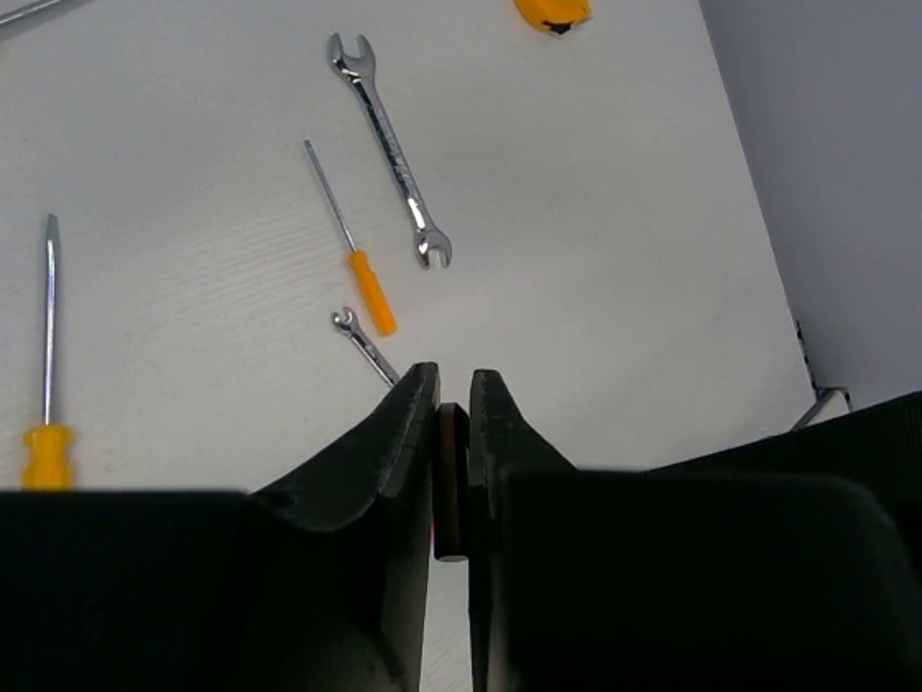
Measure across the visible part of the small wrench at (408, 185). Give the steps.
True size: about 13.5 cm
Endpoints: (352, 58), (445, 267)
Apparent size = sqrt((445 - 352)^2 + (267 - 58)^2) = 229 px
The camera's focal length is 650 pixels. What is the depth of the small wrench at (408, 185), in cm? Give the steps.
Depth = focal length * true size / apparent size = 650 * 13.5 / 229 = 38.3 cm
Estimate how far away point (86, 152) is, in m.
0.29
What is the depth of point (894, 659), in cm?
2.9
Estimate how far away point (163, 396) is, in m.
0.30
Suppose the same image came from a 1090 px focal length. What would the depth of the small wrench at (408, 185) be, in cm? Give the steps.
Depth = focal length * true size / apparent size = 1090 * 13.5 / 229 = 64.3 cm
